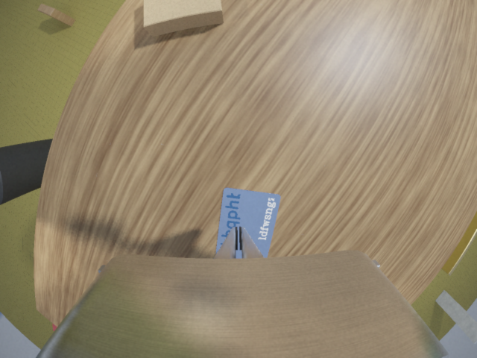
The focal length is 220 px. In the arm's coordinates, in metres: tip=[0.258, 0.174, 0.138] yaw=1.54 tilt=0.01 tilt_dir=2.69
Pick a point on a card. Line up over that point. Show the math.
Card: pixel (249, 215)
Spot straight below the gripper: (237, 203)
Gap right in the picture ~ 0.010 m
Gap up in the picture ~ -0.013 m
Picture right, in the arm's axes = (cos(yaw), sin(yaw)) = (cos(1.54), sin(1.54)) = (0.031, 1.000)
Picture up, in the arm's axes = (-sin(yaw), cos(yaw)) = (-1.000, 0.031)
Move = gap right * picture right + gap up * picture up = 0.010 * (0.031, 1.000) + (-0.013) * (-1.000, 0.031) = (0.013, 0.010) m
Goal = tip + move = (0.258, 0.174) + (0.013, 0.010) = (0.271, 0.184) m
Length of the move = sqrt(0.013**2 + 0.010**2) = 0.016 m
Lined up before moving (within 0.02 m)? 0.016 < 0.02, so yes
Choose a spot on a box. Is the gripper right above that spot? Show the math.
Box: pixel (179, 15)
Spot straight below the gripper: (237, 203)
Gap right in the picture ~ -0.044 m
Gap up in the picture ~ 0.169 m
Picture right, in the arm's axes = (cos(yaw), sin(yaw)) = (cos(1.54), sin(1.54)) = (0.031, 1.000)
Picture up, in the arm's axes = (-sin(yaw), cos(yaw)) = (-1.000, 0.031)
Move = gap right * picture right + gap up * picture up = -0.044 * (0.031, 1.000) + 0.169 * (-1.000, 0.031) = (-0.170, -0.039) m
Goal = tip + move = (0.258, 0.174) + (-0.170, -0.039) = (0.088, 0.135) m
Length of the move = sqrt((-0.170)**2 + (-0.039)**2) = 0.174 m
Lined up (within 0.02 m)? 0.174 >= 0.02, so no
